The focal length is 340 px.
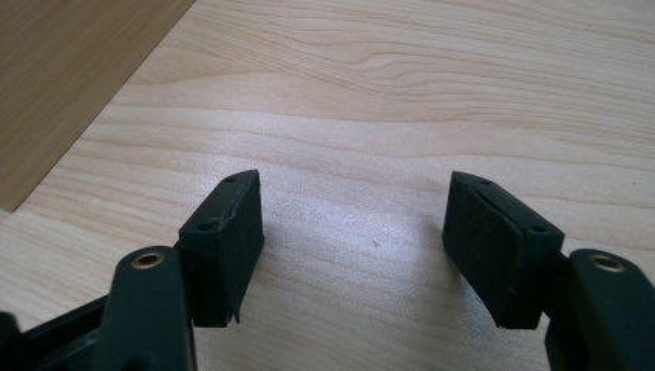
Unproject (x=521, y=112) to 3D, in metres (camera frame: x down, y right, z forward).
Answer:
(-0.029, 0.077, 0.133)

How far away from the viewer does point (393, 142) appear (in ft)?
0.410

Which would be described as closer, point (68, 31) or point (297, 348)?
point (297, 348)

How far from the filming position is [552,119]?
13.1 centimetres

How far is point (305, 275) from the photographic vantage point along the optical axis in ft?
0.331

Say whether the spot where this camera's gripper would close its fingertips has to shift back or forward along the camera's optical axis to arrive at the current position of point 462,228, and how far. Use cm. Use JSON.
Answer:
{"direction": "back", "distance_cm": 2.8}

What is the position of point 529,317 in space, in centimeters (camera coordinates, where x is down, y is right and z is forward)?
(2.7, 4.2, 6.9)

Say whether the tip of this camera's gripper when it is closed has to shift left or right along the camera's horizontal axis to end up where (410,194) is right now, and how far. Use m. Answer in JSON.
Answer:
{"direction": "right", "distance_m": 0.020}

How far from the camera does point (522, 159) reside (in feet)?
0.400

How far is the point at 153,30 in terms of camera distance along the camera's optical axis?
14.6 cm

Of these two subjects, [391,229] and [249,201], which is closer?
[249,201]

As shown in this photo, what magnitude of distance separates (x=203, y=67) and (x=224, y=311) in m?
0.112

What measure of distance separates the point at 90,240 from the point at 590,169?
0.172m

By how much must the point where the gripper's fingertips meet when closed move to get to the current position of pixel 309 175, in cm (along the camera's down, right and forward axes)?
(-1.0, -1.5, 0.6)

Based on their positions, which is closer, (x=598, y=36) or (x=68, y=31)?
(x=68, y=31)

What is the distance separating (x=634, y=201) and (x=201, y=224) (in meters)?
0.138

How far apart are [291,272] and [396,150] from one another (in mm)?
58

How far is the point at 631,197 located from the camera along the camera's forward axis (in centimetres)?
11.5

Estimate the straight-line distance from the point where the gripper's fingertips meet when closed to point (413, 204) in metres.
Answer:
0.020

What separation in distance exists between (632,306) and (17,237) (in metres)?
0.155

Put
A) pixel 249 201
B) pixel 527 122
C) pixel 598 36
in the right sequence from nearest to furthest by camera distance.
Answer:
pixel 249 201, pixel 527 122, pixel 598 36

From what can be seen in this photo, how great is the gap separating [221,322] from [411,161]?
83 mm

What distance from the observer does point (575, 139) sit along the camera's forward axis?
0.415ft

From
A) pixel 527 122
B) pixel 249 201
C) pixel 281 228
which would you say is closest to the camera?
pixel 249 201

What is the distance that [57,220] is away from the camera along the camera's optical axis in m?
0.109

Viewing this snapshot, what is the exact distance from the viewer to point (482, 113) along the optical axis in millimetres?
132

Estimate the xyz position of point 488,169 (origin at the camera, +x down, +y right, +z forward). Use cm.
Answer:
(-0.6, 5.8, 12.0)
